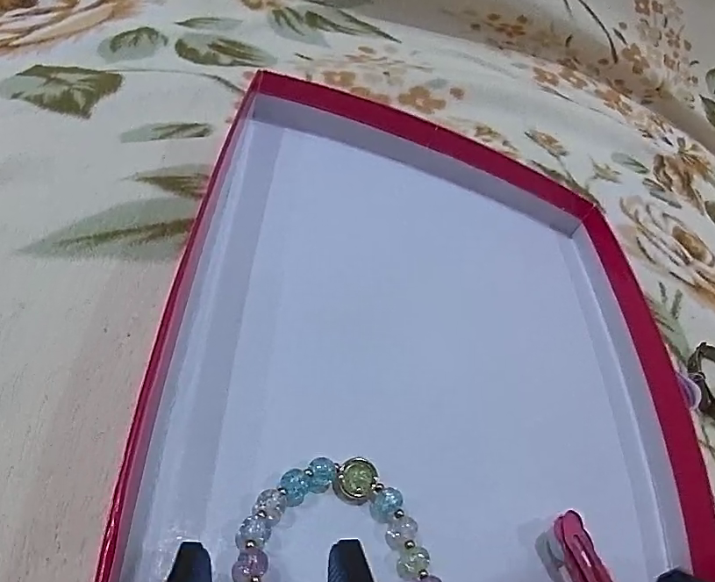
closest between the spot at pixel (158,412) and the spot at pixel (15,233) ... The spot at pixel (158,412).
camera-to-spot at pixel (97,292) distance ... 170 millimetres.
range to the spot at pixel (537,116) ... 431 millimetres.
